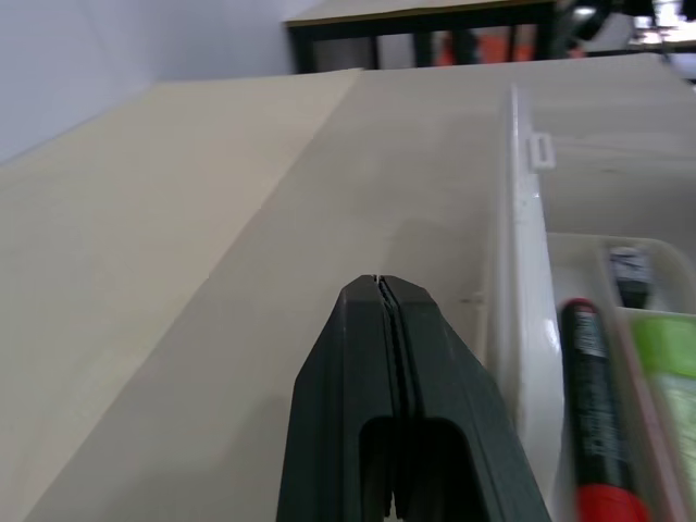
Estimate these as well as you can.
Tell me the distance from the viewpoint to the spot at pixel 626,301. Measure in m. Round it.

Approximately 0.19 m

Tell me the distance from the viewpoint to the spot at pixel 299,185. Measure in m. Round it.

Approximately 0.36 m

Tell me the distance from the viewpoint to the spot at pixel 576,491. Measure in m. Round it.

Approximately 0.14 m

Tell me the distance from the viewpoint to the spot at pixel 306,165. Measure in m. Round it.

Approximately 0.39 m

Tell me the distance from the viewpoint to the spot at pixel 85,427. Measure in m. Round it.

Approximately 0.19 m

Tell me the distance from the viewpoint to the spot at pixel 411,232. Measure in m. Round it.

Approximately 0.28 m

